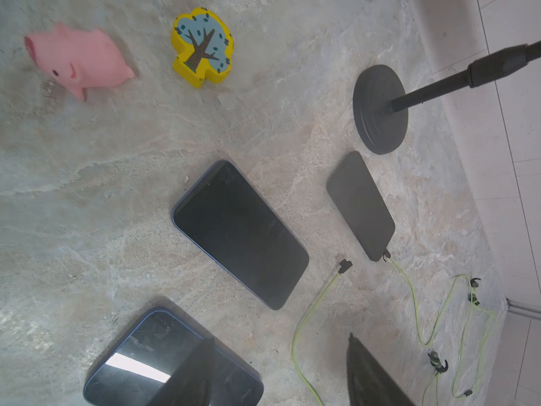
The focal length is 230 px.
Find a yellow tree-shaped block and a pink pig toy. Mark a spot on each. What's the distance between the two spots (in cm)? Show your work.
Yellow tree-shaped block: at (201, 37), depth ≈ 18.3 cm
Pink pig toy: at (78, 56), depth ≈ 13.4 cm
Offset across the image ≈ 7.1 cm
Depth offset = 18.3 - 13.4 = 4.9 cm
Distance = √(offset across the image² + depth offset²) = √(7.1² + 4.9²) = 8.6 cm
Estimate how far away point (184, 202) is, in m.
0.182
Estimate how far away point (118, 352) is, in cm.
16.6
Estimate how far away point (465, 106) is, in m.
0.467
